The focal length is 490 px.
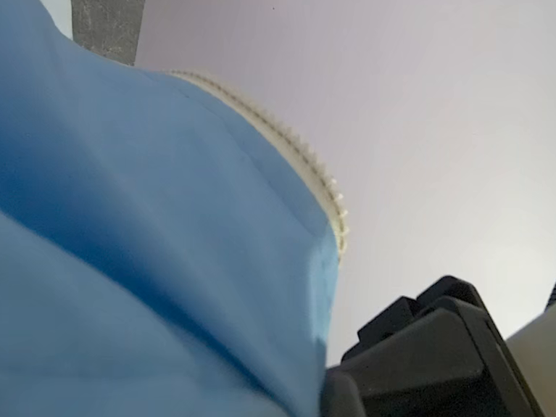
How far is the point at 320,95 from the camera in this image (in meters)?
0.749

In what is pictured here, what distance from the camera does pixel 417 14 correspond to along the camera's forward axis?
0.720 metres

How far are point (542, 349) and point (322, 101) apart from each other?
646mm

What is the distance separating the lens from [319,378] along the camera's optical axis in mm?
101

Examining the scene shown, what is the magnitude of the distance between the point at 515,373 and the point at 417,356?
0.089 feet

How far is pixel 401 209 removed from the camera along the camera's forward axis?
742 millimetres

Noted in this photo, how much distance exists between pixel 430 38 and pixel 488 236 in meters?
0.292

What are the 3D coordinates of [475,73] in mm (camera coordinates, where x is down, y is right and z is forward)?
(-194, 303, 715)

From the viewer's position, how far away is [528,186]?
71.5 centimetres

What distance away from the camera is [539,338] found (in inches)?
5.22

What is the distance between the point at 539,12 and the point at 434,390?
74.0 cm

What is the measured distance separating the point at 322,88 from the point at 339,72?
0.115 ft

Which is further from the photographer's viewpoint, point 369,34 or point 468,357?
point 369,34

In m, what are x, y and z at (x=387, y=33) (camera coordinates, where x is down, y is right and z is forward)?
(-0.257, 0.173, 0.728)

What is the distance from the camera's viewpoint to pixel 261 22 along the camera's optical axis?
753 millimetres

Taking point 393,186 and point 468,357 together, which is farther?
point 393,186

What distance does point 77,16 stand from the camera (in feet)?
1.772

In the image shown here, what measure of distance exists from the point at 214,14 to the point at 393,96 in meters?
0.312

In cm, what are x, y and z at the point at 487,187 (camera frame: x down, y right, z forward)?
(-3.3, 31.6, 72.3)

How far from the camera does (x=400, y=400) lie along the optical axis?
13.0 centimetres
